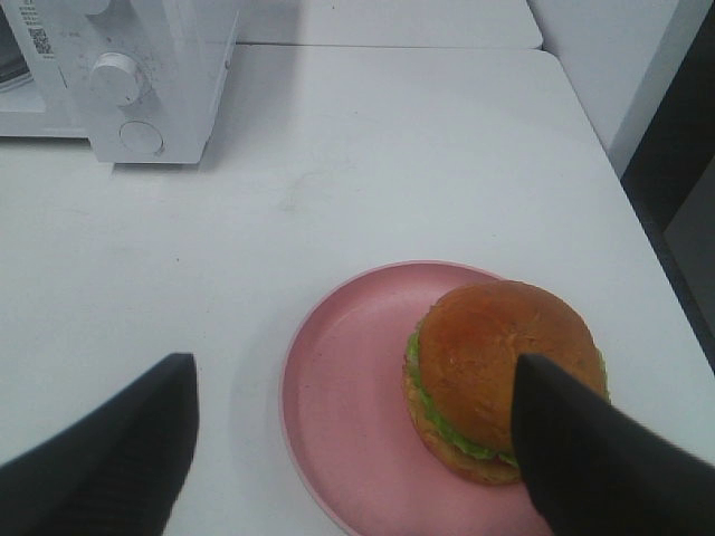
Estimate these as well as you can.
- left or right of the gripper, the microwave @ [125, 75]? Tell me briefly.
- To reach the microwave @ [125, 75], the hand has to go left.
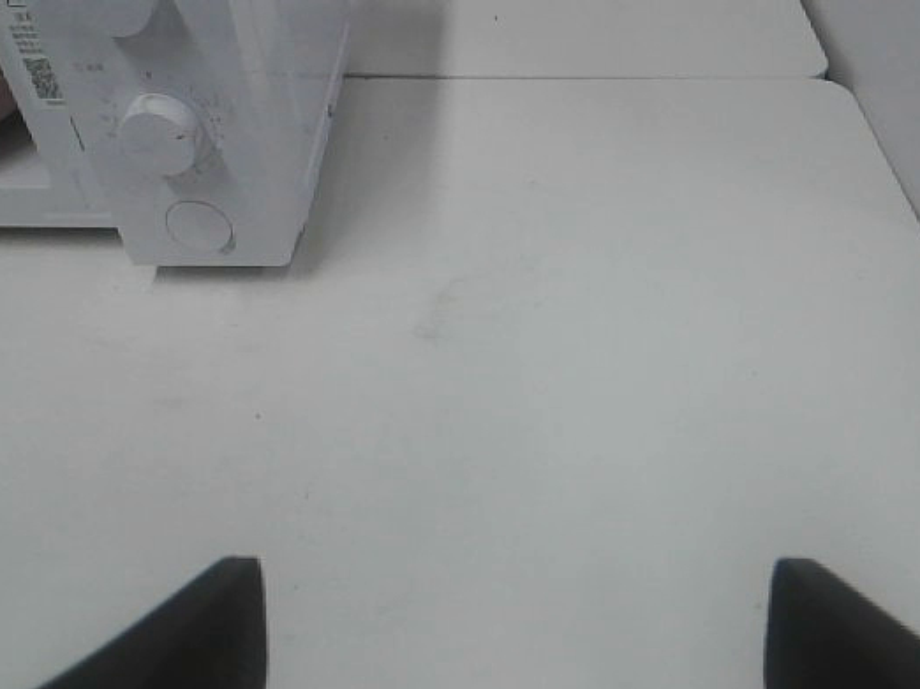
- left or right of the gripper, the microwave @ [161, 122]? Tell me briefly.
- To reach the microwave @ [161, 122], the hand has to go left.
